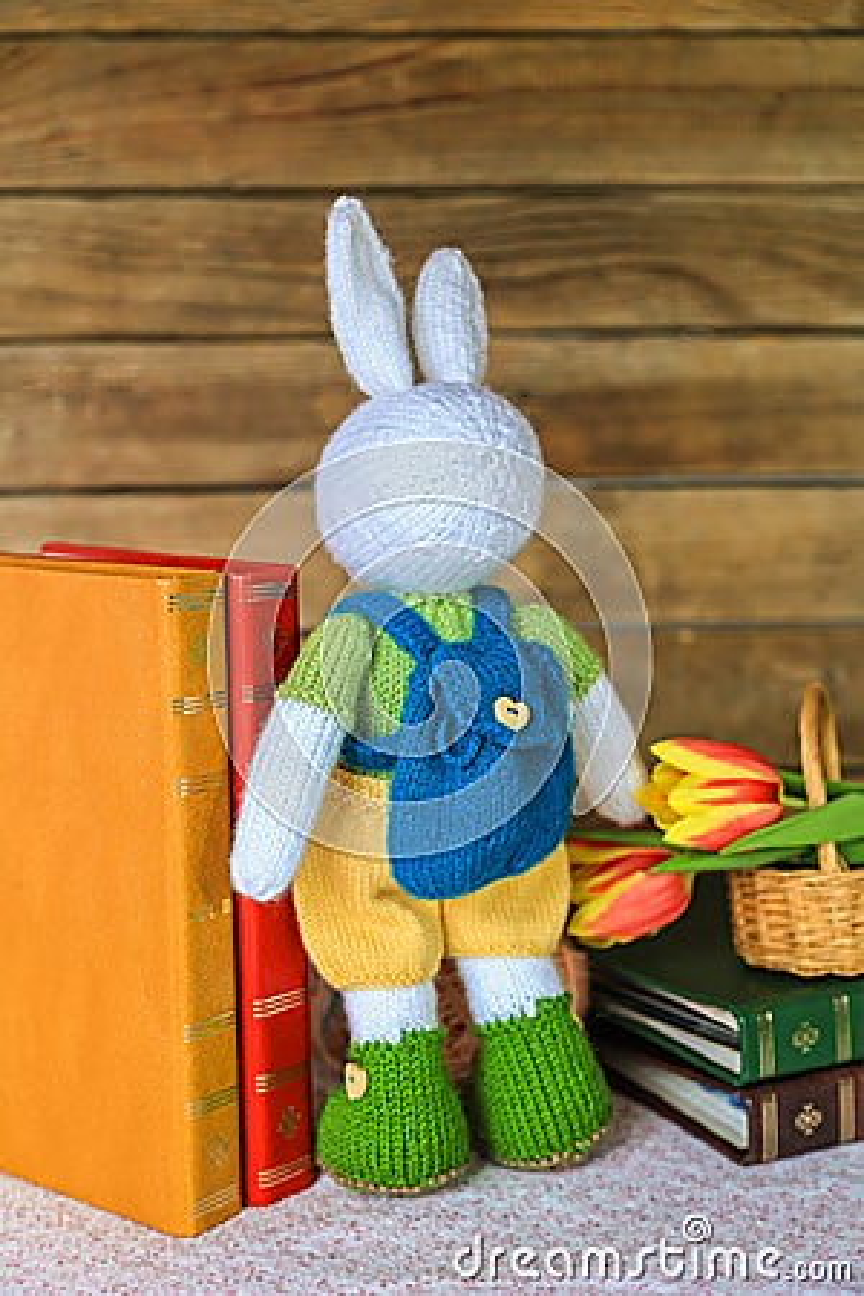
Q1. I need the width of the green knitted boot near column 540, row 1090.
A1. 5.5 centimeters.

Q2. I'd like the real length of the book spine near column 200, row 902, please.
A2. 25.8 centimeters.

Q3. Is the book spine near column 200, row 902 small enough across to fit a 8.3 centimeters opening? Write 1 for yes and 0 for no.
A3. 1

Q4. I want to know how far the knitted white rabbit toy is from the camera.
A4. 116.1 centimeters.

